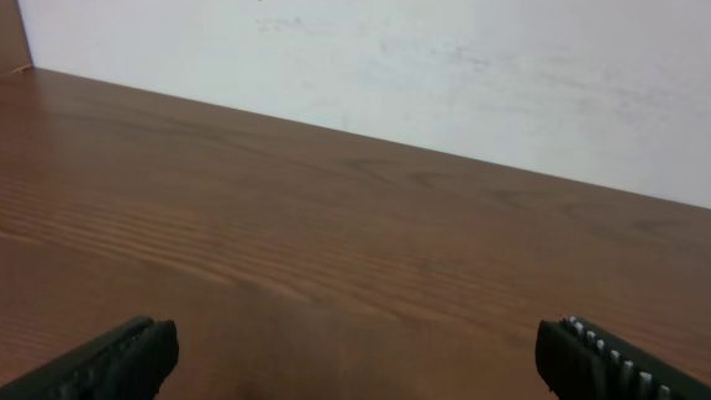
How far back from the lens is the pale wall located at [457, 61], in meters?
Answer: Estimated at 0.567 m.
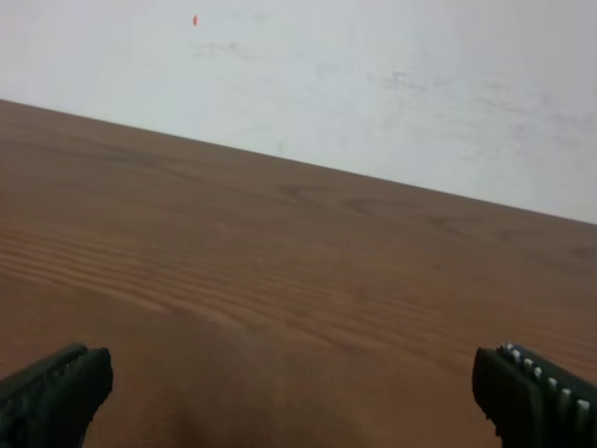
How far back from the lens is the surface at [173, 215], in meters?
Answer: Estimated at 0.456 m.
